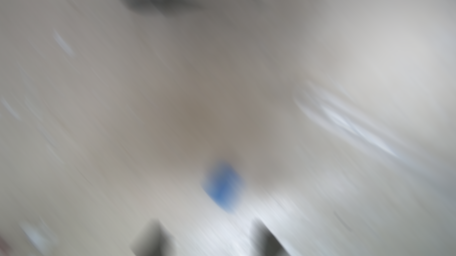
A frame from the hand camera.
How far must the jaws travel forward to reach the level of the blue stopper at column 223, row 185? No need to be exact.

21 millimetres

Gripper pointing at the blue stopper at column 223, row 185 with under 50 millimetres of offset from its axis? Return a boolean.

true

